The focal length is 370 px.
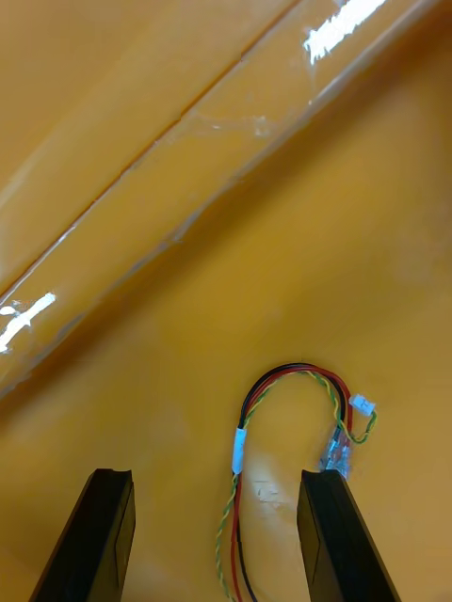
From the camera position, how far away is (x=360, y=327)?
0.489 ft

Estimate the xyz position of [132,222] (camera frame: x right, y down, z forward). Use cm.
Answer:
(-1.8, -1.6, 7.6)

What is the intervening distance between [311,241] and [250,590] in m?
0.183

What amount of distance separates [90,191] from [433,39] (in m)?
0.123

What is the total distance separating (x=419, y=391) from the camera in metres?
0.156

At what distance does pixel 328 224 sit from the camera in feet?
0.453

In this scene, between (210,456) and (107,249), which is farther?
(210,456)

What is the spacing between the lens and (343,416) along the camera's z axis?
161 mm

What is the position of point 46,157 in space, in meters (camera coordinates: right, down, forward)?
(-0.034, -0.029, 0.073)

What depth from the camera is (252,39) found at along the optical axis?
0.066 m

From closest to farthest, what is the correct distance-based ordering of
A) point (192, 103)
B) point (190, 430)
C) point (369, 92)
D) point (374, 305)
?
1. point (192, 103)
2. point (369, 92)
3. point (374, 305)
4. point (190, 430)

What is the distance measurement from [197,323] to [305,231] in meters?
0.055

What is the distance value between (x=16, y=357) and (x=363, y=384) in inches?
5.15

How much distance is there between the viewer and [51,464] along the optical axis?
17.5cm

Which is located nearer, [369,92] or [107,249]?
[107,249]

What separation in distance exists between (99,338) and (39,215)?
0.282ft

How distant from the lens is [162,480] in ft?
0.575

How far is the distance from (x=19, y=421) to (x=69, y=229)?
13.1cm

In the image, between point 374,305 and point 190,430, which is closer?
point 374,305

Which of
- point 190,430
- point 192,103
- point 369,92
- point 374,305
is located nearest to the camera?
point 192,103

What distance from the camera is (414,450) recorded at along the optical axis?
0.164 m

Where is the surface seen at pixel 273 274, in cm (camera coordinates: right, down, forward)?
(2.1, -1.0, 14.4)

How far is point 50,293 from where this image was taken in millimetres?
82
